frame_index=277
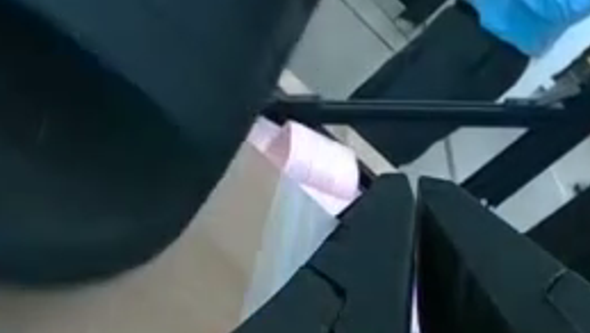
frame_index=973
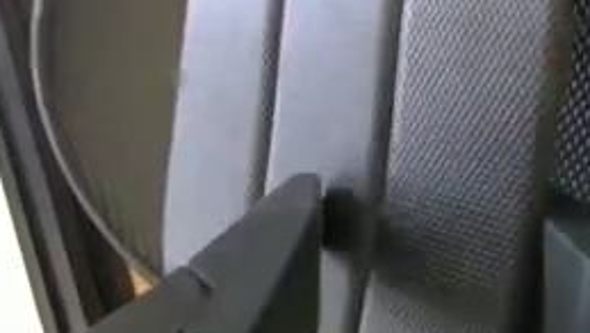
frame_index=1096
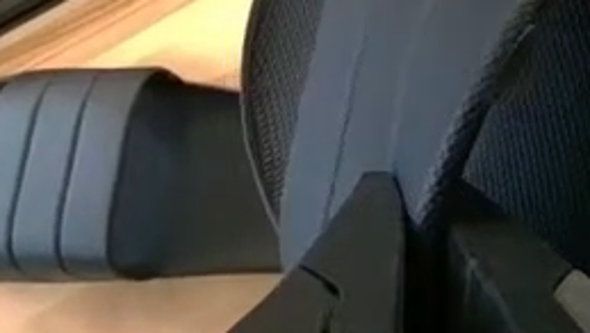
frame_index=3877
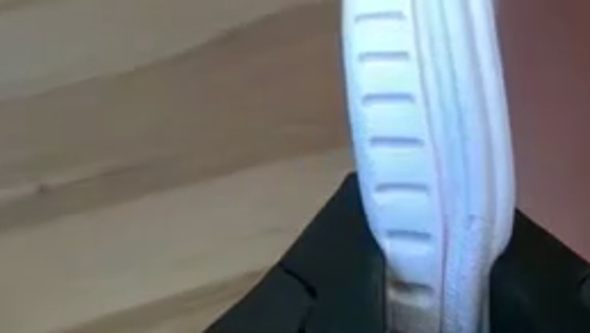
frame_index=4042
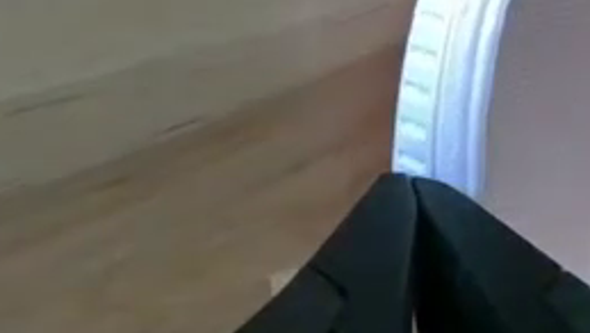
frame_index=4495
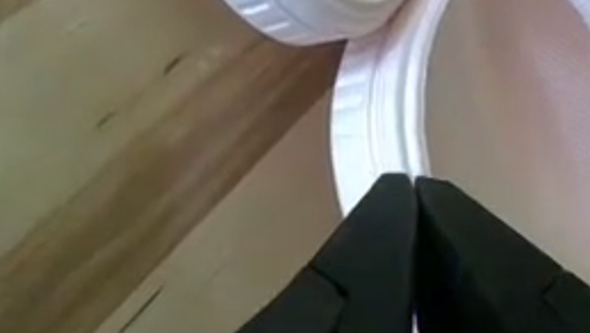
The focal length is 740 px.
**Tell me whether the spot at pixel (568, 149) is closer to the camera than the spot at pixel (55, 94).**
No

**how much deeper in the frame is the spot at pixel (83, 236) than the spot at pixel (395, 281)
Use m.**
Along the optical axis, the spot at pixel (83, 236) lies beyond the spot at pixel (395, 281) by 0.040 metres.

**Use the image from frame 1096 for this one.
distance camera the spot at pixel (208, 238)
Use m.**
From the look of it, the spot at pixel (208, 238) is 0.354 metres from the camera.

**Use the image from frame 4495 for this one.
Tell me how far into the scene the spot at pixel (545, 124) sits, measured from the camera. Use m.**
The spot at pixel (545, 124) sits 0.143 metres from the camera.

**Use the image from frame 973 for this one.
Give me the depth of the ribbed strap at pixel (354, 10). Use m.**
In camera coordinates, the ribbed strap at pixel (354, 10) has a depth of 0.098 metres.

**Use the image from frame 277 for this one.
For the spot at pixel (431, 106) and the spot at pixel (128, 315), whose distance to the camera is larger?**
Looking at the spot at pixel (431, 106) and the spot at pixel (128, 315), the one further back is the spot at pixel (431, 106).

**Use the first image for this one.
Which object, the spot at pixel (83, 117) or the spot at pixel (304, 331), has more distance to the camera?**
Of the two, the spot at pixel (83, 117) and the spot at pixel (304, 331), the farther is the spot at pixel (83, 117).

